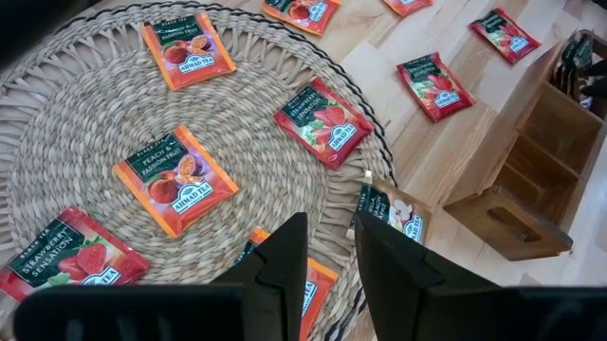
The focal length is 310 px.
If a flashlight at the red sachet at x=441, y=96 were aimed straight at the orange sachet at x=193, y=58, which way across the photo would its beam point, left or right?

left

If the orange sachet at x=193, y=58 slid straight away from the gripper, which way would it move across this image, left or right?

left

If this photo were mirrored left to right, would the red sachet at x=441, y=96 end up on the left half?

yes

